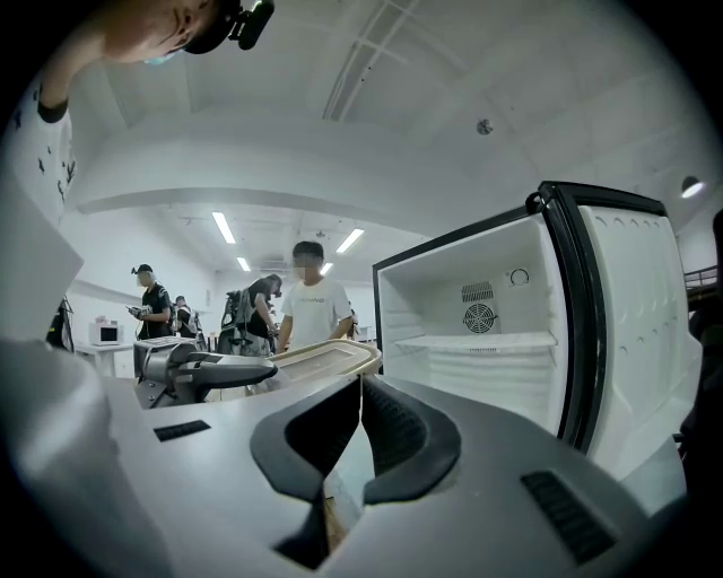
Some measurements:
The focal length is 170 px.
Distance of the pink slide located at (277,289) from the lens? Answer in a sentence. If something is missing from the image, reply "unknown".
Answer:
unknown
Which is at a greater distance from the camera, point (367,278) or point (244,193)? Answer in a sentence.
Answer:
My answer is point (367,278).
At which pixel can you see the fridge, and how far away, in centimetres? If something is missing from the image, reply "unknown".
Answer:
(497,329), 37.1 cm
